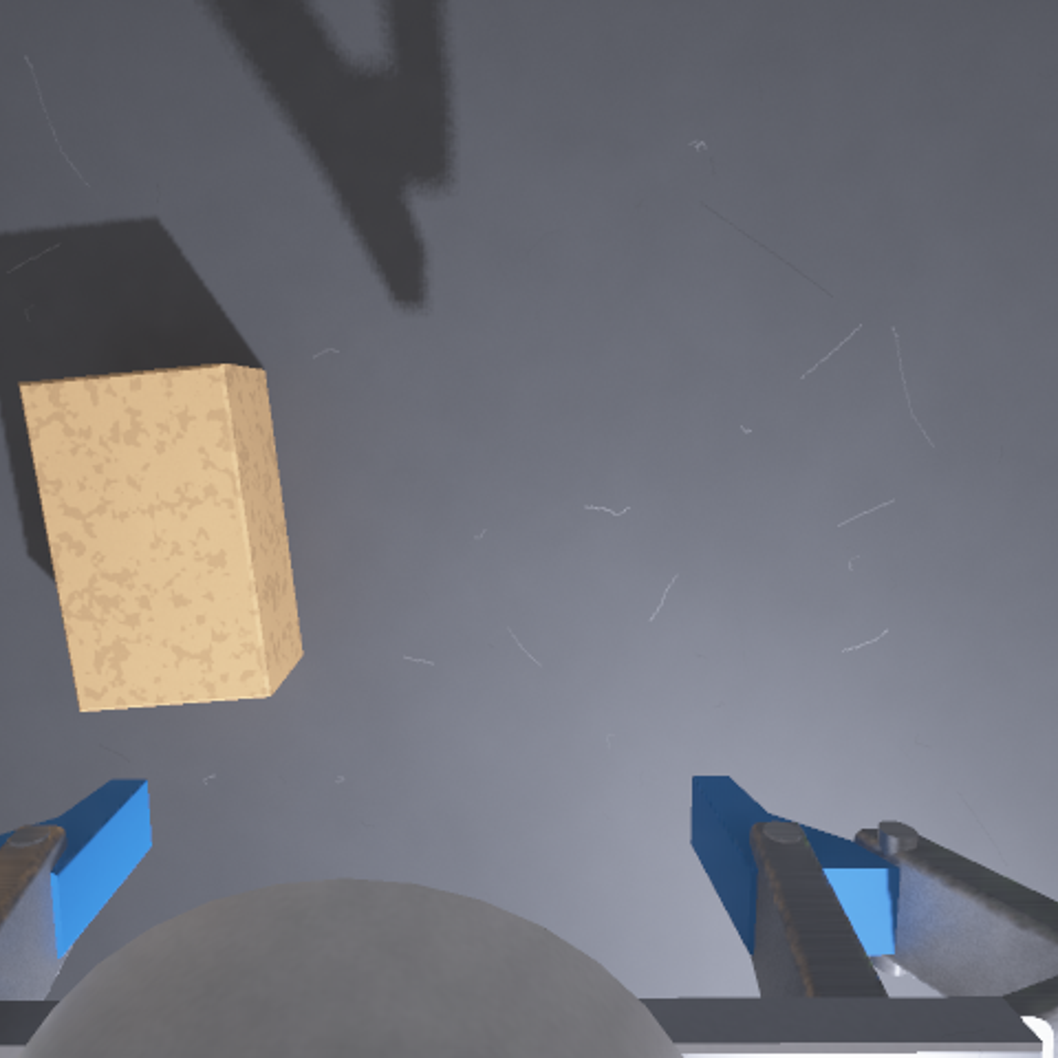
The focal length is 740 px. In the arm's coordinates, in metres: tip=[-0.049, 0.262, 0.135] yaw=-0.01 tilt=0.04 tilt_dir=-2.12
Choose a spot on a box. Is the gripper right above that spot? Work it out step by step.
Box: pixel (166, 534)
Spot straight below the gripper: (449, 650)
Error right in the image ≈ -0.060 m
Error up in the image ≈ 0.037 m
Image right, in the arm's axes = (cos(yaw), sin(yaw)) = (cos(-0.01), sin(-0.01)) = (1.000, -0.010)
Image up, in the arm's axes = (-sin(yaw), cos(yaw)) = (0.010, 1.000)
Move = error right × image right + error up × image up = -0.060 × (1.000, -0.010) + 0.037 × (0.010, 1.000) = (-0.060, 0.038) m
New position = tip + move = (-0.049, 0.262) + (-0.060, 0.038) = (-0.109, 0.300) m
Distance to move = √((-0.060)² + 0.038²) = 0.071 m
Lined up (within 0.02 m)? 0.071 ≥ 0.02, so no
